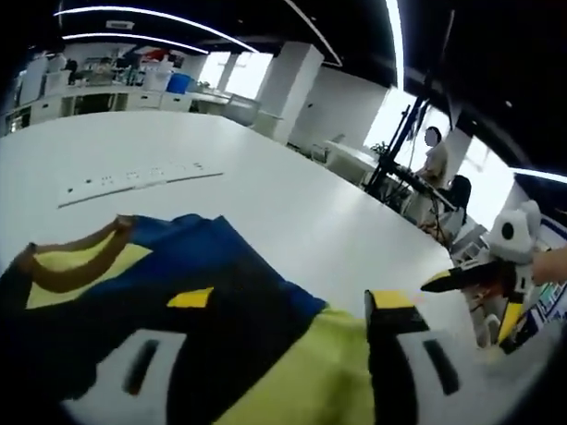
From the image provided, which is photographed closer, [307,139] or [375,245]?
[375,245]

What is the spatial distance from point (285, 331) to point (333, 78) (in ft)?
18.357

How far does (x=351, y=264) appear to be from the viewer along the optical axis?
0.805ft

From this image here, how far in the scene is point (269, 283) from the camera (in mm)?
160

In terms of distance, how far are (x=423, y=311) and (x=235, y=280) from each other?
25.9 cm

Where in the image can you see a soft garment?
[215, 317]

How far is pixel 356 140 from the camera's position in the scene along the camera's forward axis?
14.182 ft

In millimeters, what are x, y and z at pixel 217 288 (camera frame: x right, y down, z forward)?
(-51, 59, 137)

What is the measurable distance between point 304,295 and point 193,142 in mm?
425

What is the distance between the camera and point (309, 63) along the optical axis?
340.6 centimetres

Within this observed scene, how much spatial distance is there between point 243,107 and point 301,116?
296.1 cm

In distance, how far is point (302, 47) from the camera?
3.162m

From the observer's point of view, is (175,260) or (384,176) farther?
(384,176)

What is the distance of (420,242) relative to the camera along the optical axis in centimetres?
43.4

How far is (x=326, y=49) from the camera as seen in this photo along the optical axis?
3.214 m

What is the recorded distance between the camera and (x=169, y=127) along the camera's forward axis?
1.516ft

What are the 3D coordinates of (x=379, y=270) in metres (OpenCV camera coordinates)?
(0.142, 0.086, 0.256)

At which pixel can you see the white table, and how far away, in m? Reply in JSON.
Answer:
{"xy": [262, 177], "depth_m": 0.384}

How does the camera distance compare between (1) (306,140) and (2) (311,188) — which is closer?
(2) (311,188)
